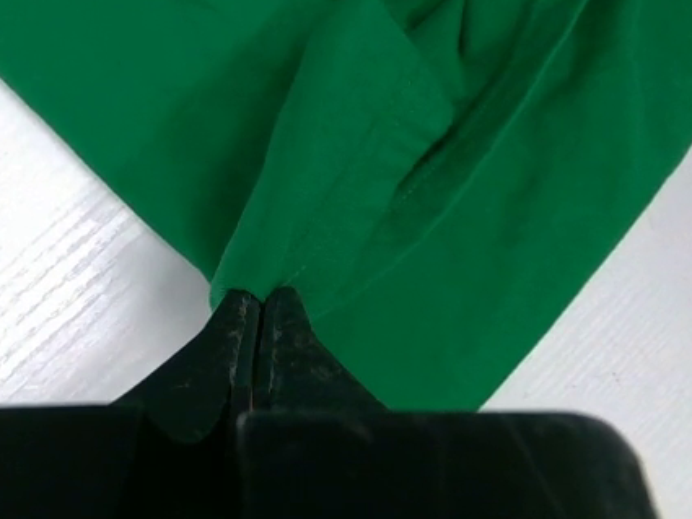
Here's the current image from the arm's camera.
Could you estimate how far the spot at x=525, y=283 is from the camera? 23 centimetres.
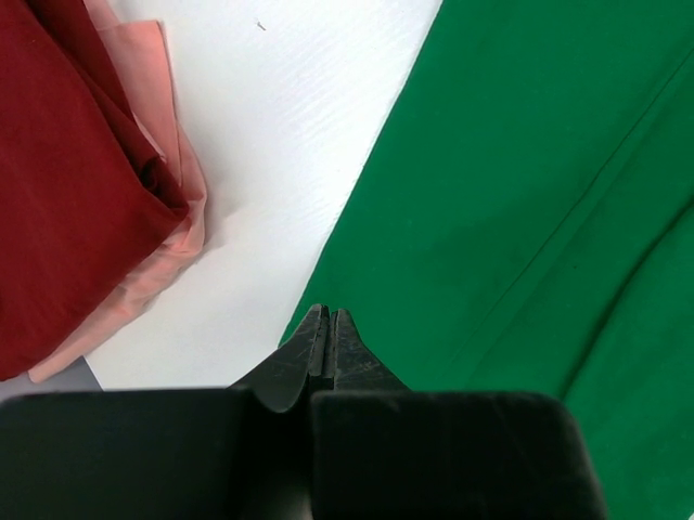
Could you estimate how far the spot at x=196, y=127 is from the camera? 27 centimetres.
